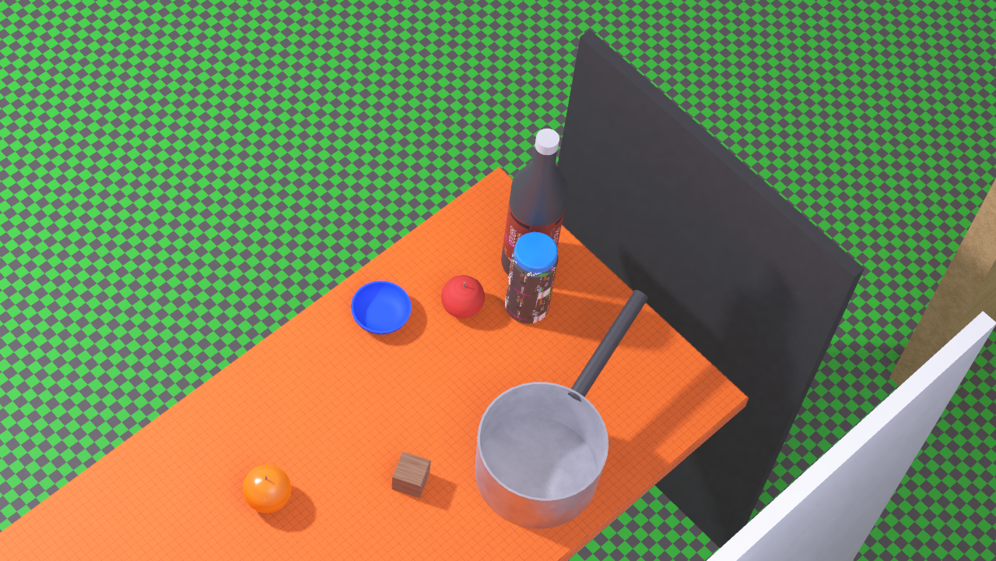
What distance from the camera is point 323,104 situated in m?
3.737

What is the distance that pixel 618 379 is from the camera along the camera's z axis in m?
2.574

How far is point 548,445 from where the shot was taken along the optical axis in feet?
8.234

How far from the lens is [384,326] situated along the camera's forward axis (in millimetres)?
2585

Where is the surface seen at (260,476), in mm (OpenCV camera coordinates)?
(-305, 251, 2398)

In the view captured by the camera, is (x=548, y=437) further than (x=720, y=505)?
No

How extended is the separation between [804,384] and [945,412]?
83.0cm

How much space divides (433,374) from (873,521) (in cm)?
62.4

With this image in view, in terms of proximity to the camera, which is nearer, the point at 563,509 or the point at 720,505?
the point at 563,509

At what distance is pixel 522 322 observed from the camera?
260.0cm

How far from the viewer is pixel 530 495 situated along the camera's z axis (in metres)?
2.470

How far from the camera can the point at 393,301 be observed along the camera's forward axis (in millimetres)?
2605

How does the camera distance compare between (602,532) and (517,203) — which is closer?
(517,203)

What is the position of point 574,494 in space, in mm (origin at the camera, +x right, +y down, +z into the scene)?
(97, 272, 2375)

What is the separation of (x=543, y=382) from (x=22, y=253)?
1.434 m

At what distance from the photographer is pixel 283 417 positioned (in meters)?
2.507

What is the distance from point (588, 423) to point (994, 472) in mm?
1242
